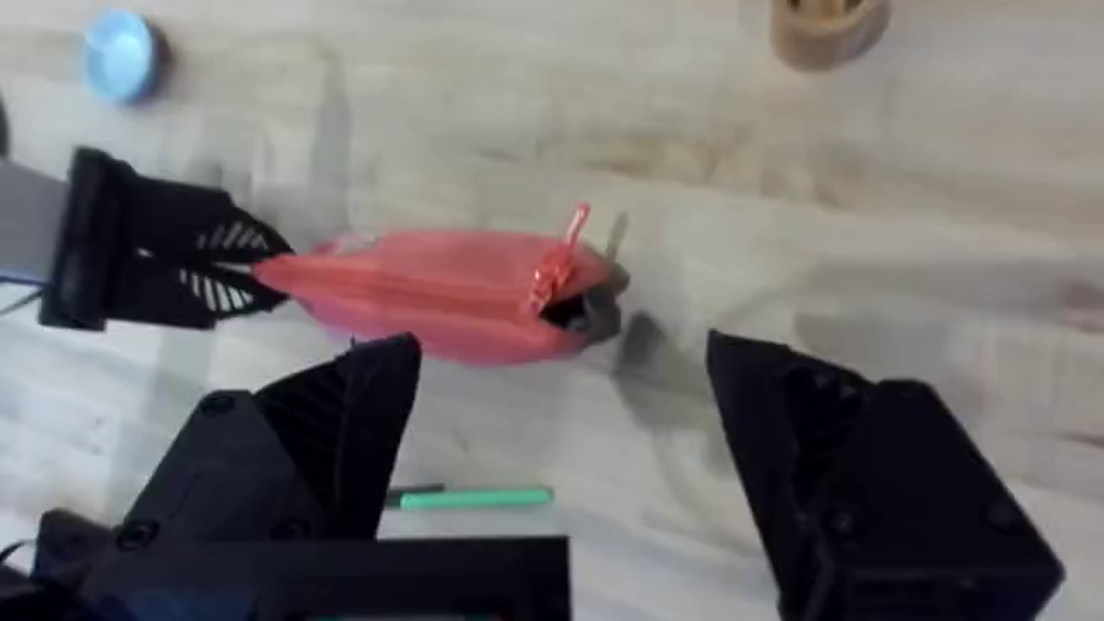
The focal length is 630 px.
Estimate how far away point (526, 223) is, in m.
0.44
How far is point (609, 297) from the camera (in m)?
0.42
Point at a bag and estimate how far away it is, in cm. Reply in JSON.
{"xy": [501, 295], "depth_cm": 36.1}
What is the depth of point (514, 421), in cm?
44.3
